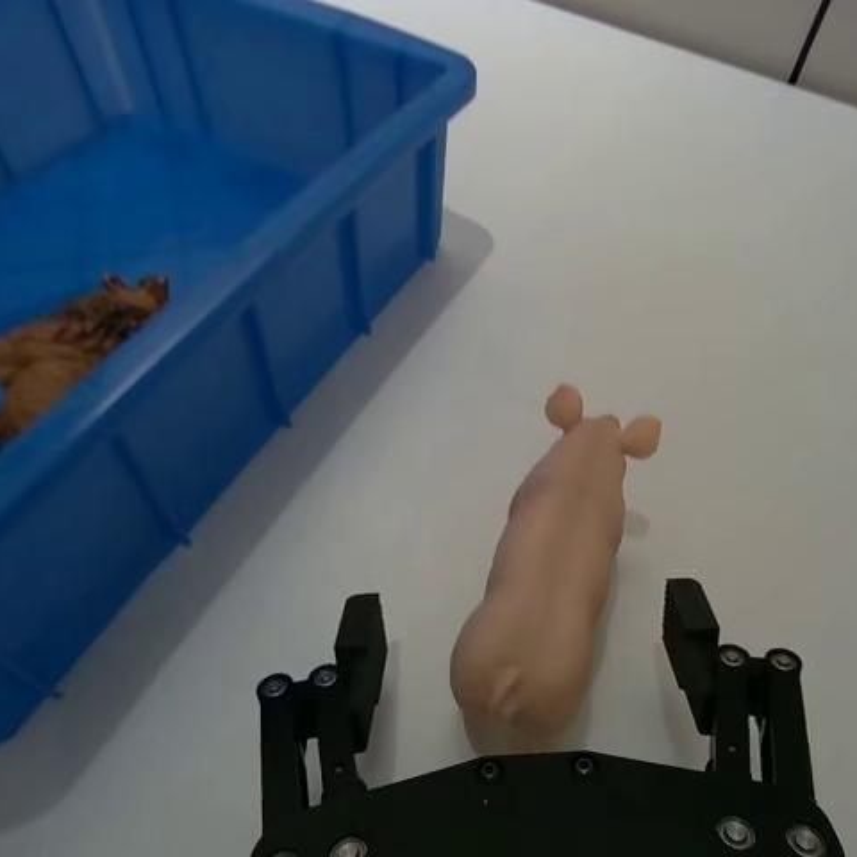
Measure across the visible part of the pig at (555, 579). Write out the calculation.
Actual span ≈ 2.7 cm
Edges: (494, 557), (608, 599)
Span in the image = √((608 − 494)² + (599 − 557)²) = 121 px
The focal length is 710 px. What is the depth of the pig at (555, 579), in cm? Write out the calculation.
Distance from the camera = focal length × actual span ÷ span in the image = 710 × 2.7 ÷ 121 = 15.8 cm
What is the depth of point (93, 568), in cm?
16.3
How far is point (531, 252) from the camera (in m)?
0.28
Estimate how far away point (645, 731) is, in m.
0.18
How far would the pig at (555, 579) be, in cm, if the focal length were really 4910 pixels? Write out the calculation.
Distance from the camera = focal length × actual span ÷ span in the image = 4910 × 2.7 ÷ 121 = 109.6 cm
